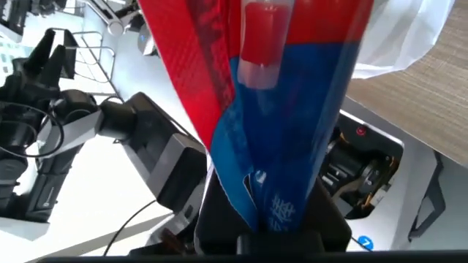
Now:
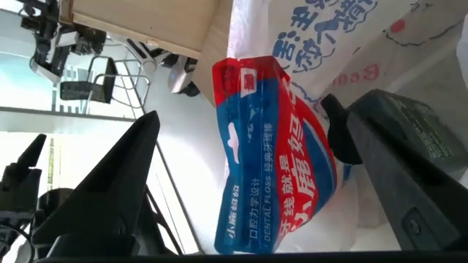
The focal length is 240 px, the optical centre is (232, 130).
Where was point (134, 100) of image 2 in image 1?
[99, 75]
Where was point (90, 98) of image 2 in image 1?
hidden
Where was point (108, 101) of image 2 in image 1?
[71, 77]
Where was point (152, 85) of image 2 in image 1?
[118, 55]
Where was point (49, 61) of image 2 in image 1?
[6, 17]
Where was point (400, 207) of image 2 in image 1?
on the gripper
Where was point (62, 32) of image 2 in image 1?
out of view
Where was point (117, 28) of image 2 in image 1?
out of view
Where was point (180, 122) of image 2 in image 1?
[154, 88]
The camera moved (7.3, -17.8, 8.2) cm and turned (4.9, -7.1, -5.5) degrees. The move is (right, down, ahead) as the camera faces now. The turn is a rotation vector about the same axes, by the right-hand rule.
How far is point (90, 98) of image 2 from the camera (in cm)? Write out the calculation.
Same point in image 1: hidden, so can't triangulate
Depth ≈ 274.0 cm
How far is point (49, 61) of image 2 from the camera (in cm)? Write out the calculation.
Same point in image 1: (6, 17)
Lens distortion: small
With the camera's turn undone = (6, 17) rotated by (-4.9, 7.1, 5.5) degrees = (72, 33)
Parallax in y = 33 - 61 = -28 px
Pixels from centre = 33 - 130 = -97 px
Depth = (focal length * move down - pixels from centre * move ahead) / parallax = (240 * (-17.8) - (-97) * 8.2) / (-28) = (-4272 - (-795.4)) / (-28) = -3476.6 / (-28) = 124.2 cm
